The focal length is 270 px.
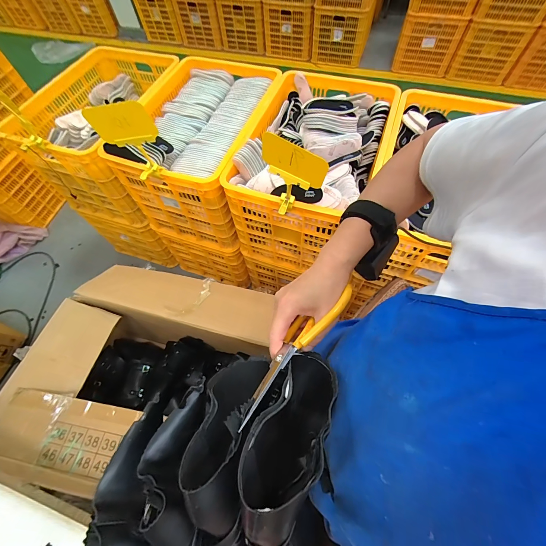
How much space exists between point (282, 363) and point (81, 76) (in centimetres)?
153.4

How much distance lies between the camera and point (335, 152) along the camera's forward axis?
82.1cm

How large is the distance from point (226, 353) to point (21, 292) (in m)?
1.364

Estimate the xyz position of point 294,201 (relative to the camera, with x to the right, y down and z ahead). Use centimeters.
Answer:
(5.5, -18.2, 69.6)

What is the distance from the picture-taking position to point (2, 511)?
0.415 m

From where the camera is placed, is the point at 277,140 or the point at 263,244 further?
the point at 263,244

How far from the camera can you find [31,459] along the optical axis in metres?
0.555

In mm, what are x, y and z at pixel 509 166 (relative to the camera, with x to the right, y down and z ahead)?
(160, -72, 185)

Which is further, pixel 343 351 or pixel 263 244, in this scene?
pixel 263 244

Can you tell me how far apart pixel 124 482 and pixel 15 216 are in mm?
1938

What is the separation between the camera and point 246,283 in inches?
55.75

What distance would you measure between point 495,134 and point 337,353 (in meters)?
0.237

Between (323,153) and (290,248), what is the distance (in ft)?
1.026

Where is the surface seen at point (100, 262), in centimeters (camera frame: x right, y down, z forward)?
(-96.6, -6.1, 152.5)

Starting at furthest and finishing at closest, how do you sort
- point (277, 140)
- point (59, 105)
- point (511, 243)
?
point (59, 105)
point (277, 140)
point (511, 243)

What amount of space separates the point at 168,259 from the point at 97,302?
2.369 feet

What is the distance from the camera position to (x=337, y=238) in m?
0.318

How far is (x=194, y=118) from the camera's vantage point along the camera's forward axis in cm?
99.1

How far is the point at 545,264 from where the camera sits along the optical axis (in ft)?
0.451

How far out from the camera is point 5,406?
0.605 m

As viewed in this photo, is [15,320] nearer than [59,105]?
No

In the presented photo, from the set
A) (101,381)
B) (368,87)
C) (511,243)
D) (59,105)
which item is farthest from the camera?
(59,105)

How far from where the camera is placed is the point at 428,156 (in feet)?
0.928
